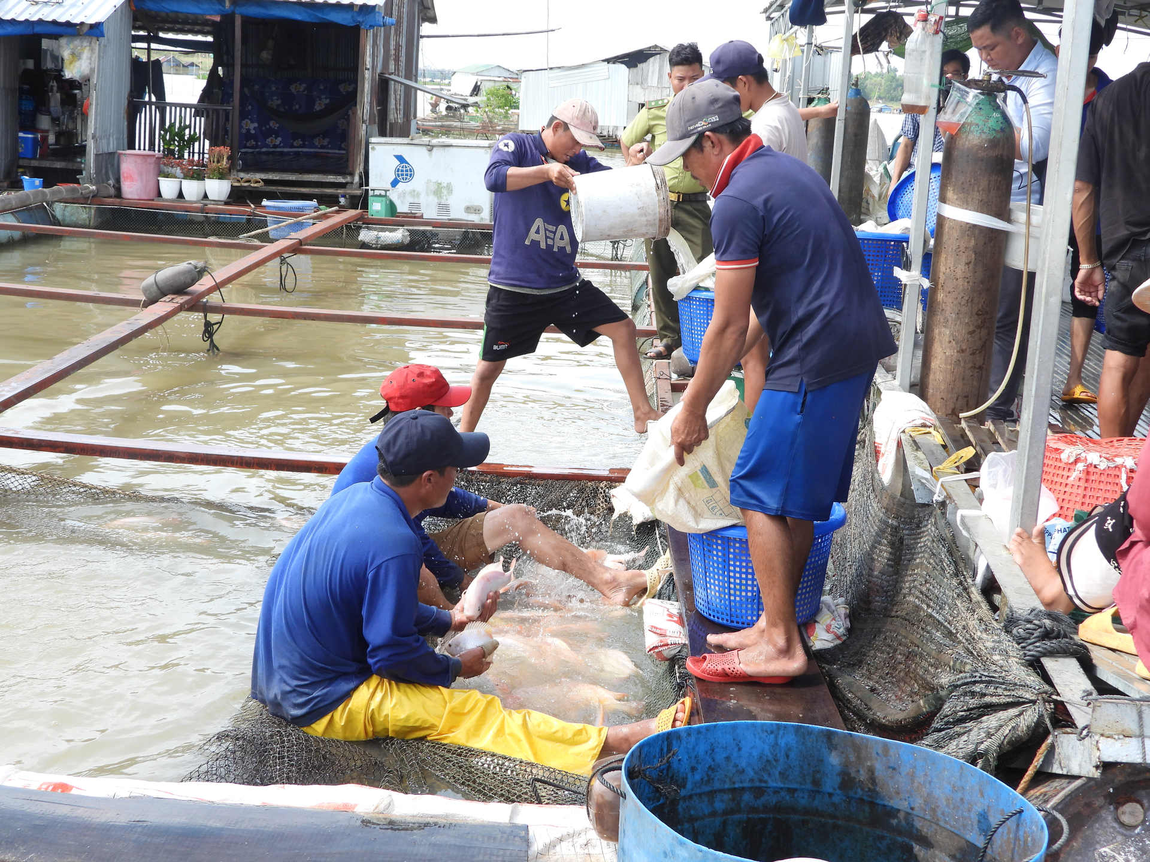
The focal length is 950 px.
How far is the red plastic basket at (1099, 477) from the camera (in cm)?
325.2
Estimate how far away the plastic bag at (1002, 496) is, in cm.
338.1
